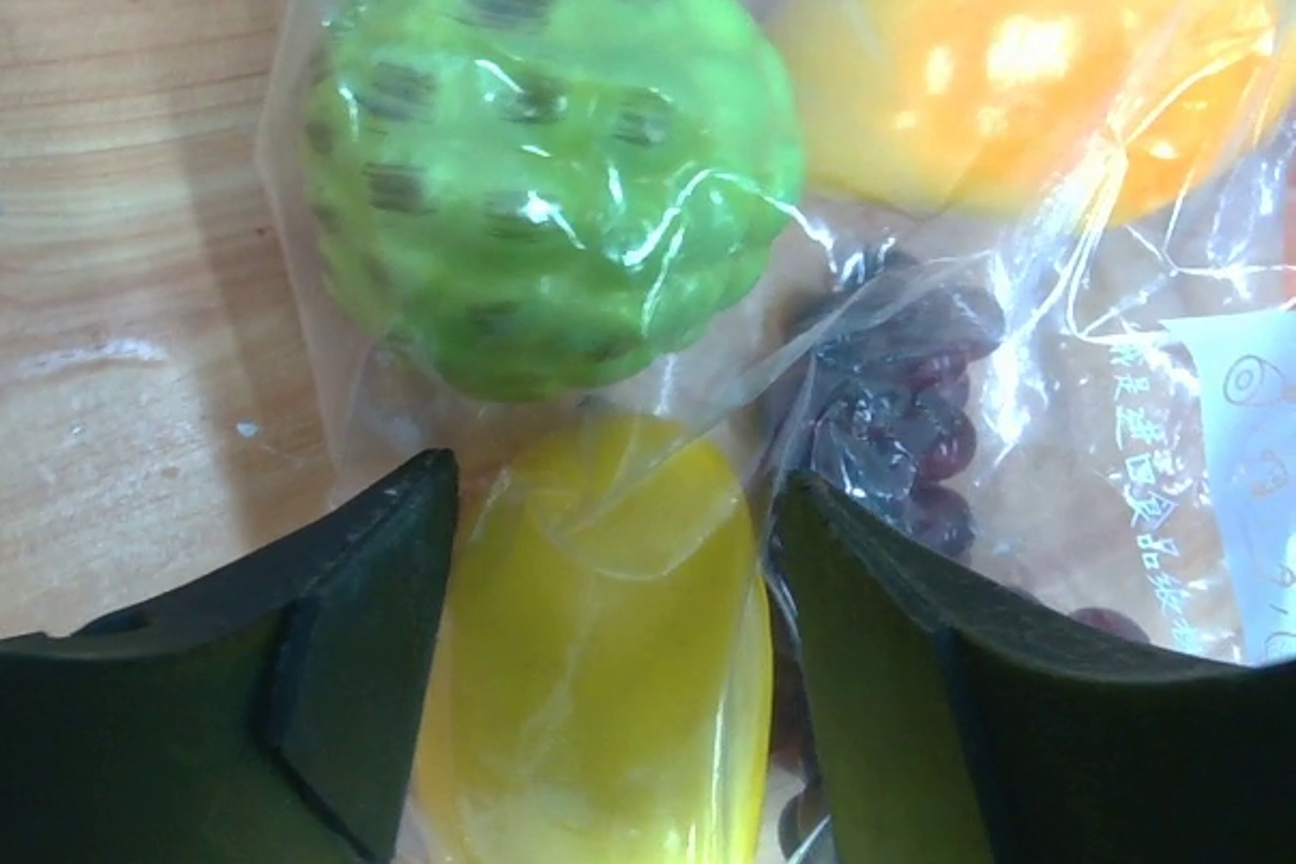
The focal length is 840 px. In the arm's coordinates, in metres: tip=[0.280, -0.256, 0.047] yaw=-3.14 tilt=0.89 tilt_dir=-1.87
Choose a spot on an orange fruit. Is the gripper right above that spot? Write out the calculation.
Orange fruit: at (1018, 58)
Spot straight below the gripper: (618, 480)
Error right in the picture ≈ 0.068 m
Error up in the picture ≈ 0.078 m
Picture right, in the arm's axes = (cos(yaw), sin(yaw)) = (cos(-3.14), sin(-3.14)) = (-1.000, -0.002)
Picture up, in the arm's axes = (-sin(yaw), cos(yaw)) = (0.002, -1.000)
Move = error right × picture right + error up × picture up = 0.068 × (-1.000, -0.002) + 0.078 × (0.002, -1.000) = (-0.068, -0.078) m
New position = tip + move = (0.280, -0.256) + (-0.068, -0.078) = (0.212, -0.334) m
Distance to move = √((-0.068)² + (-0.078)²) = 0.103 m
Lined up (within 0.02 m)? 0.103 ≥ 0.02, so no
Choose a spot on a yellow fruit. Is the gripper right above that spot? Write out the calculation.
Yellow fruit: at (599, 672)
Spot straight below the gripper: (618, 480)
Error right in the picture ≈ -0.009 m
Error up in the picture ≈ -0.027 m
Picture right, in the arm's axes = (cos(yaw), sin(yaw)) = (cos(-3.14), sin(-3.14)) = (-1.000, -0.002)
Picture up, in the arm's axes = (-sin(yaw), cos(yaw)) = (0.002, -1.000)
Move = error right × picture right + error up × picture up = -0.009 × (-1.000, -0.002) + (-0.027) × (0.002, -1.000) = (0.009, 0.027) m
New position = tip + move = (0.280, -0.256) + (0.009, 0.027) = (0.289, -0.229) m
Distance to move = √(0.009² + 0.027²) = 0.028 m
Lined up (within 0.02 m)? 0.028 ≥ 0.02, so no
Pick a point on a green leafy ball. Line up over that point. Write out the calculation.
Green leafy ball: at (546, 153)
Spot straight below the gripper: (618, 480)
Error right in the picture ≈ -0.021 m
Error up in the picture ≈ 0.051 m
Picture right, in the arm's axes = (cos(yaw), sin(yaw)) = (cos(-3.14), sin(-3.14)) = (-1.000, -0.002)
Picture up, in the arm's axes = (-sin(yaw), cos(yaw)) = (0.002, -1.000)
Move = error right × picture right + error up × picture up = -0.021 × (-1.000, -0.002) + 0.051 × (0.002, -1.000) = (0.021, -0.051) m
New position = tip + move = (0.280, -0.256) + (0.021, -0.051) = (0.301, -0.307) m
Distance to move = √(0.021² + (-0.051)²) = 0.055 m
Lined up already (within 0.02 m)? 0.055 ≥ 0.02, so no
